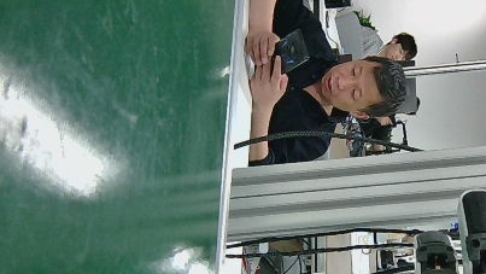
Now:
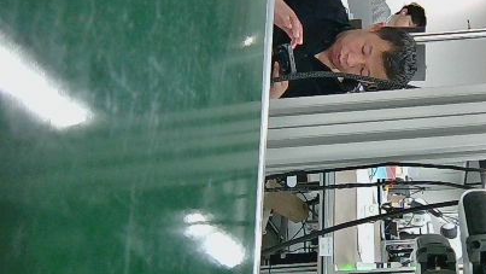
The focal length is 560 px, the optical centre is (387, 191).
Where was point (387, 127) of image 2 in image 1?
[368, 193]
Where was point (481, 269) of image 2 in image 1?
on the gripper
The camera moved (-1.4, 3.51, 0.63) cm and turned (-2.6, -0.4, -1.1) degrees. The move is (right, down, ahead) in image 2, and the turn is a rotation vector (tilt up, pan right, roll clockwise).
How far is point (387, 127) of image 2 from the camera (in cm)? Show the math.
In image 1: (368, 193)
Lens distortion: small
With the camera's turn undone = (368, 193) rotated by (2.6, 0.4, 1.1) degrees = (372, 167)
Disparity in y = 167 - 127 = 40 px
Pixels from centre = 167 - 191 = -24 px
Depth = (focal length × move down - pixels from centre × move ahead) / disparity = (560 × 3.51 - (-24) × 0.63) / 40 = (1965.6 - (-15.12)) / 40 = 1980.72 / 40 = 49.5 cm
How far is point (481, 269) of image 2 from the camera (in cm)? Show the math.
In image 1: it moves with the camera, so can't triangulate
Depth by eye ≈ 23.8 cm
